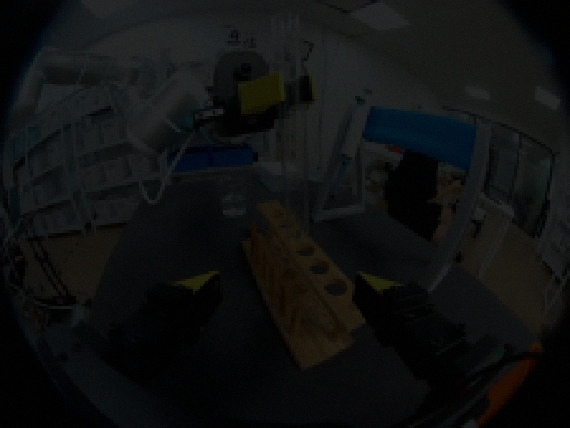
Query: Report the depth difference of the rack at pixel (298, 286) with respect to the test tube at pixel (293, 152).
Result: By about 4.4 in.
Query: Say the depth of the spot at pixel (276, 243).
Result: It's 13.0 in away.
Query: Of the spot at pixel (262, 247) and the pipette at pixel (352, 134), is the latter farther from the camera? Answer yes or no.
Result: yes
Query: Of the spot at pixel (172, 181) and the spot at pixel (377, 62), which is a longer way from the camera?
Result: The spot at pixel (377, 62) is farther.
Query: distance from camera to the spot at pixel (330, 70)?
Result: Depth: 86.1 in.
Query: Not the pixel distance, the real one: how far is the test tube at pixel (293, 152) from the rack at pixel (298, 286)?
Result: Roughly 7.3 in.
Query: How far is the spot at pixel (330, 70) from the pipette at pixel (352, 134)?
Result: Around 107.1 in, point to point.
